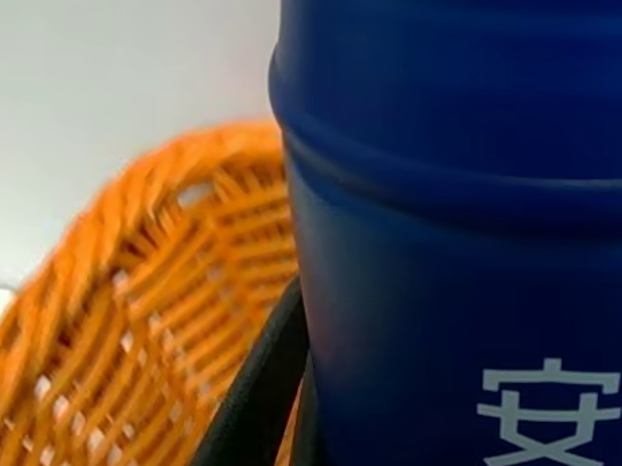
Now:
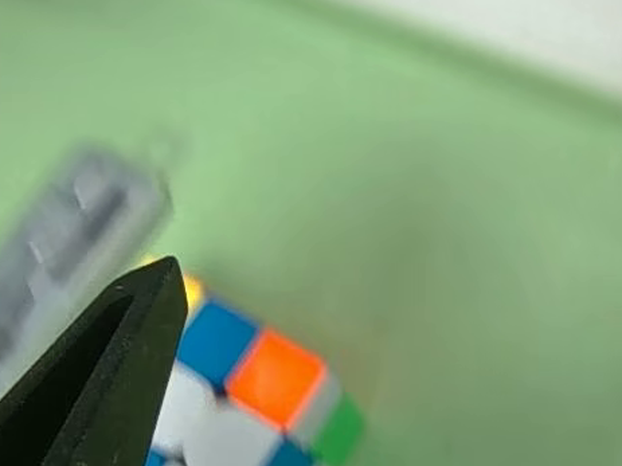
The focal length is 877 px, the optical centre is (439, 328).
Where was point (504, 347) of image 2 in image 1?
out of view
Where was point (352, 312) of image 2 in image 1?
out of view
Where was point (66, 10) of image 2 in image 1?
out of view
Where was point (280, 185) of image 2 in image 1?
out of view
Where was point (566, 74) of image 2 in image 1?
out of view
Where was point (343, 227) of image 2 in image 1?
out of view
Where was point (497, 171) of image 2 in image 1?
out of view
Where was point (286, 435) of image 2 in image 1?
out of view
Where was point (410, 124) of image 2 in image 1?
out of view
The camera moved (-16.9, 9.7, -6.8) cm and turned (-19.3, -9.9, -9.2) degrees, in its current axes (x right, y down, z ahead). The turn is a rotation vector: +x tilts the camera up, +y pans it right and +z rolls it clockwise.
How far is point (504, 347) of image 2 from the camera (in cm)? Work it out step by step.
Match in image 1: out of view, so can't triangulate
Estimated depth ≈ 26.1 cm
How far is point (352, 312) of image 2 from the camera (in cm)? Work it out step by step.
Match in image 1: out of view, so can't triangulate
Estimated depth ≈ 27.0 cm
